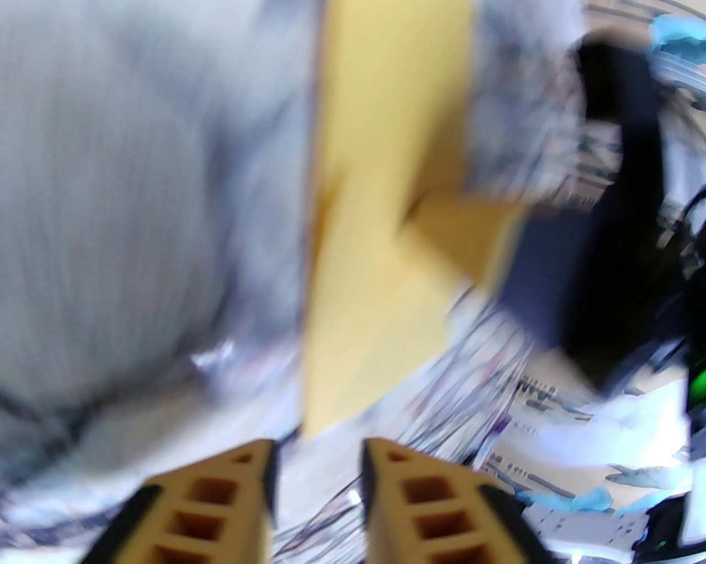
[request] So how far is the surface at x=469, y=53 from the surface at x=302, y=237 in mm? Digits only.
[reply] 115
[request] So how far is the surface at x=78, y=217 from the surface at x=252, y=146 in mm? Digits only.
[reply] 40
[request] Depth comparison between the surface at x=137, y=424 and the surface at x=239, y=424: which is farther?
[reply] surface at x=239, y=424
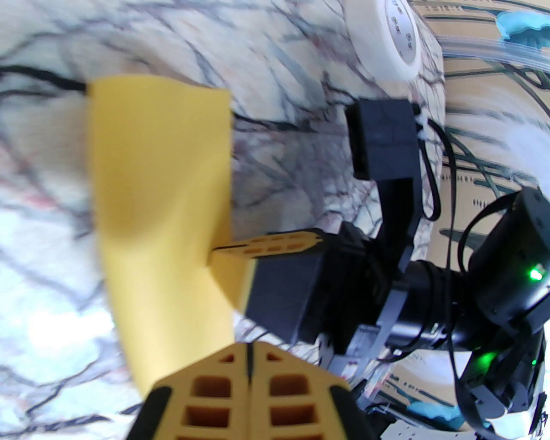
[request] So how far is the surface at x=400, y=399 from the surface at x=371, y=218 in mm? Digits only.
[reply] 748
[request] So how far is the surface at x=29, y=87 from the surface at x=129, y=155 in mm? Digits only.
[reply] 64
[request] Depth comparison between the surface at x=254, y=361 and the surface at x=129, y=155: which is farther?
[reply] surface at x=129, y=155
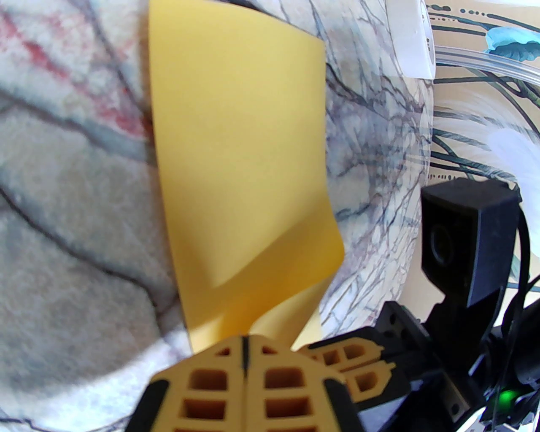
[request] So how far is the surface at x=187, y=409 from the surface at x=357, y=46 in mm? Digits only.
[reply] 207
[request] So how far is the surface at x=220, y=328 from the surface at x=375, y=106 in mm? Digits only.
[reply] 189
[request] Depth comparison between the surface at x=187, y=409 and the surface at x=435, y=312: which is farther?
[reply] surface at x=435, y=312
